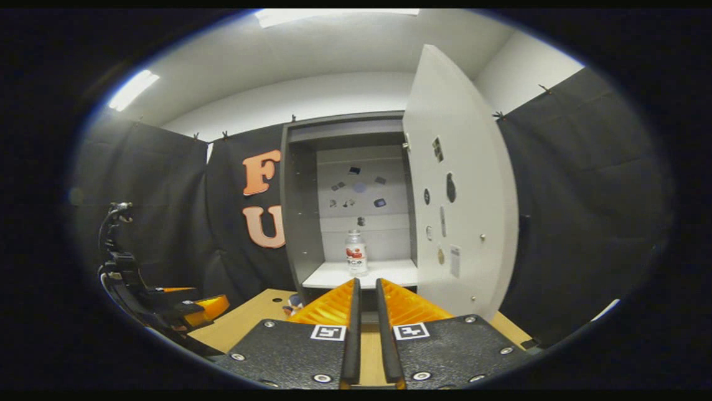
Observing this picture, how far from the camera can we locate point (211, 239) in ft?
2.678

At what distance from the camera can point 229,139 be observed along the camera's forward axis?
91.1 cm

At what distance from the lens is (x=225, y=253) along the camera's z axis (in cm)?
82.7

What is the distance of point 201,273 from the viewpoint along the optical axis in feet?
2.477
